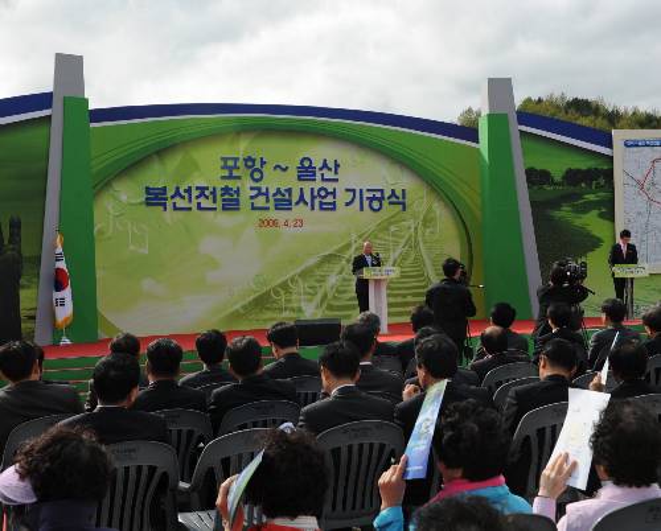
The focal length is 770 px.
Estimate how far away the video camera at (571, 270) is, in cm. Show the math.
Edge pixels: (556, 264), (587, 264)
Actual size ~ 27.7 cm
Apparent size = 587 - 556 = 31 px
Depth = focal length * actual size / apparent size = 770 * 27.7 / 31 = 688.0 cm
